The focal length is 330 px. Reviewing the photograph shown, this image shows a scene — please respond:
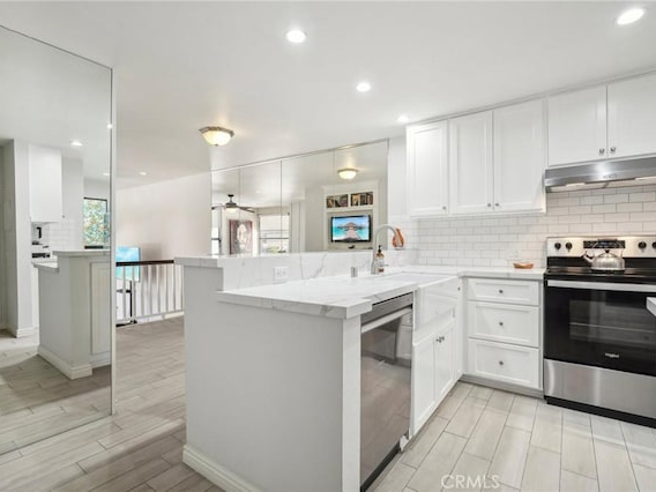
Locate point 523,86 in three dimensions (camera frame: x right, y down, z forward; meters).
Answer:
(1.53, -1.26, 2.64)

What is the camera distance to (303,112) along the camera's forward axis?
10.3 ft

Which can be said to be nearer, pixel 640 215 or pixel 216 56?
pixel 216 56

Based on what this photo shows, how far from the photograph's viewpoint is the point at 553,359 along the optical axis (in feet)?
8.19

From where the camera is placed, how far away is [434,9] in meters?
1.79

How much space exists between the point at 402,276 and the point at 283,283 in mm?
1099

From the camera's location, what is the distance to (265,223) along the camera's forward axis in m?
4.05

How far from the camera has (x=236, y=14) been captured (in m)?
1.80

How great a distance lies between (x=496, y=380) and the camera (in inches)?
107

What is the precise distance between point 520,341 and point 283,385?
2.09 metres

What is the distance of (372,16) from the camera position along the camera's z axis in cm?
184

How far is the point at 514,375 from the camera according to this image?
265 cm

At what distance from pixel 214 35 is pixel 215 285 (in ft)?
4.97

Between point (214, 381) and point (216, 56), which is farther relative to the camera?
point (216, 56)

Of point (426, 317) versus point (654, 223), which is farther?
point (654, 223)

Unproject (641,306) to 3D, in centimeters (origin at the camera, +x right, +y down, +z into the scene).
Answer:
(206, 40, 224)

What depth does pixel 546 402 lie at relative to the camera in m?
2.53

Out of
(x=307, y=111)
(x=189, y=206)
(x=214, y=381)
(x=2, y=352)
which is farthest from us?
(x=189, y=206)

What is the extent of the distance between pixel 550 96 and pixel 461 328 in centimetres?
204

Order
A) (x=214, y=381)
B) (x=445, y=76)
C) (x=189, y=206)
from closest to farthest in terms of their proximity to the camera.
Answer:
(x=214, y=381), (x=445, y=76), (x=189, y=206)

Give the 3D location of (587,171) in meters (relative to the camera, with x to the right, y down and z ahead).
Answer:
(1.95, -0.56, 2.55)

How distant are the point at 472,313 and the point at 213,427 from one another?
2.17 metres

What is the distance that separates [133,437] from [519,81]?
3.68m
